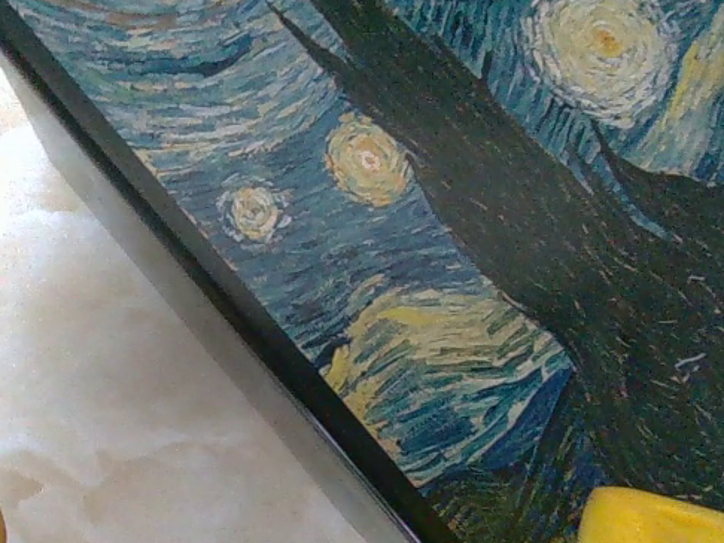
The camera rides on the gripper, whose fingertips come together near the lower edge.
Up or down from the gripper's aim in the wrist cam: how far to the Starry Night painted box at (459, 240) (millimetres)? Use signs: + is down.
-35

Report the distance the Starry Night painted box at (459, 240) lies ahead of the fingertips along the gripper's heading. Use millimetres.
34

Compute the lateral displacement of the Starry Night painted box at (459, 240) from the center of the fingertips. Use millimetres. Count right as positive.
31

